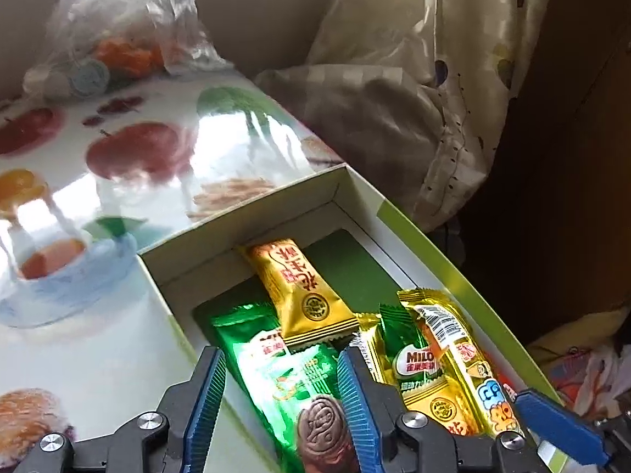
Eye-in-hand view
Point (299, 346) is twenty-seven millimetres above the tabletop.
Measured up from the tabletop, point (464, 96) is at nineteen millimetres.
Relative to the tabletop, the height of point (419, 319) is twenty millimetres.
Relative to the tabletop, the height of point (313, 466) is forty-five millimetres.
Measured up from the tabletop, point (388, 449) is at ninety-four millimetres.
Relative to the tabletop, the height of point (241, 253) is zero millimetres.
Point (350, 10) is sixty-three millimetres above the tabletop.
